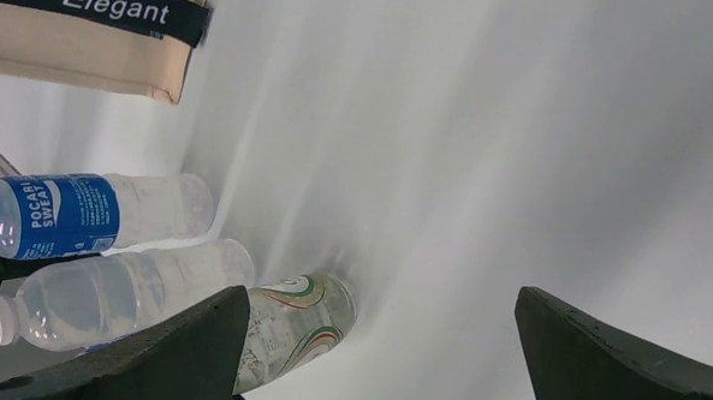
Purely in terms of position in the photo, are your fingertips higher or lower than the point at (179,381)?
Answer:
Higher.
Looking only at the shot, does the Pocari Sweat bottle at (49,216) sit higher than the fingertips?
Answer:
Yes.
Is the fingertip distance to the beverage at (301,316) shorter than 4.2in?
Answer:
No.
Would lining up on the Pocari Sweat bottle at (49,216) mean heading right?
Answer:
No.
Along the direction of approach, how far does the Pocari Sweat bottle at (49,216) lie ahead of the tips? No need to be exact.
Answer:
~0.14m.
